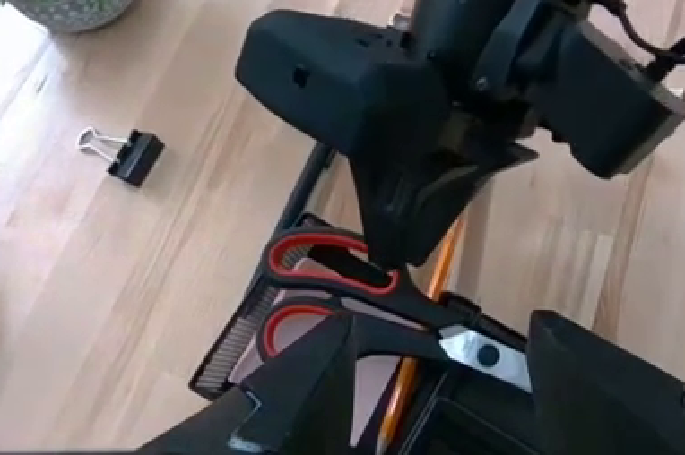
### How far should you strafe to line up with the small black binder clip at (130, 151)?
With respect to the gripper tips, the lateral displacement of the small black binder clip at (130, 151) is 7.0 inches to the left.

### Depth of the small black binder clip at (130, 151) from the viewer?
Seen from the camera, the small black binder clip at (130, 151) lies at a depth of 14.1 inches.

